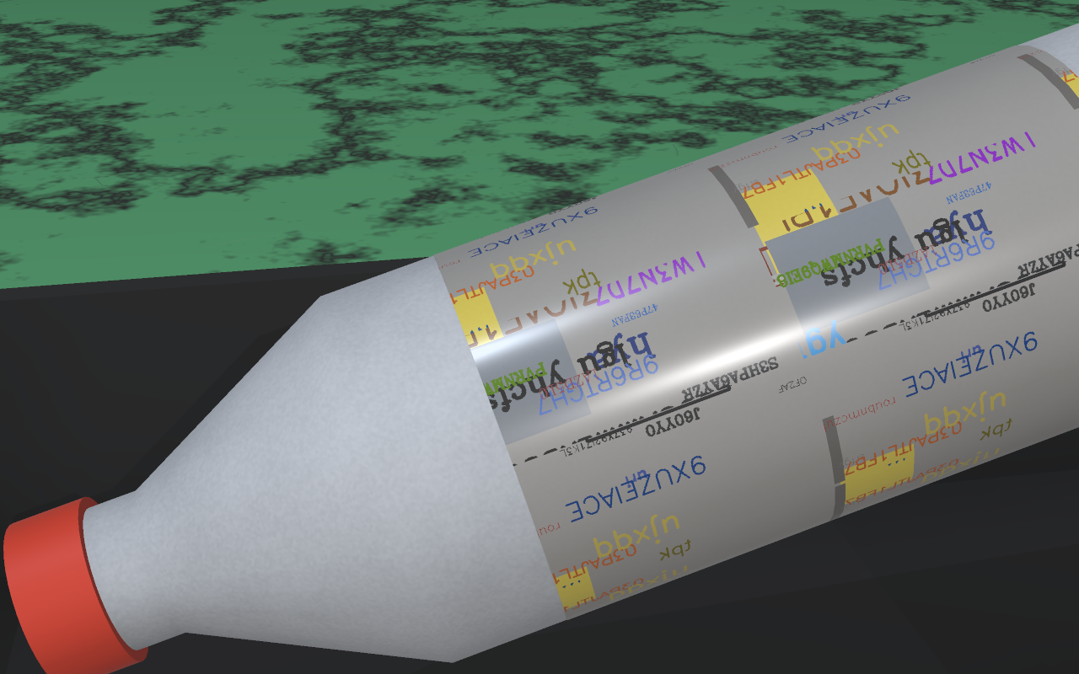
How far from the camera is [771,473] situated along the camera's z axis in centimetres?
24.9

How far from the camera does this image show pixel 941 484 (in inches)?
16.46

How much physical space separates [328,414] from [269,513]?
0.019m

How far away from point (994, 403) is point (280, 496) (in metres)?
0.115

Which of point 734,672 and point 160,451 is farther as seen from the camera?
point 160,451

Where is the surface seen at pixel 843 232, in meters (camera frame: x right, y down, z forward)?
(0.048, -0.017, 0.247)

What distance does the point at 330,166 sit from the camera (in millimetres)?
725

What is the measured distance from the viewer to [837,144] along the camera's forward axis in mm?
258

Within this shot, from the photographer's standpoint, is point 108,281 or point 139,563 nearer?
point 139,563

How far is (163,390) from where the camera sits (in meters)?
0.373

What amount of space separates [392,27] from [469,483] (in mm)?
822

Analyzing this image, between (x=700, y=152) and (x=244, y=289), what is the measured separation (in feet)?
1.316

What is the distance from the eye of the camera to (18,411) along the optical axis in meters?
0.369

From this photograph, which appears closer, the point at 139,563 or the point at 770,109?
the point at 139,563

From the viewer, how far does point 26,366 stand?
36.5 centimetres

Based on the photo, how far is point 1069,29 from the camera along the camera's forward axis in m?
0.273

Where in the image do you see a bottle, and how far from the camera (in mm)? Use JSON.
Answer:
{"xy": [612, 391], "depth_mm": 242}

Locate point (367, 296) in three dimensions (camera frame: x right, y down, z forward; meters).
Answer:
(-0.028, -0.007, 0.258)
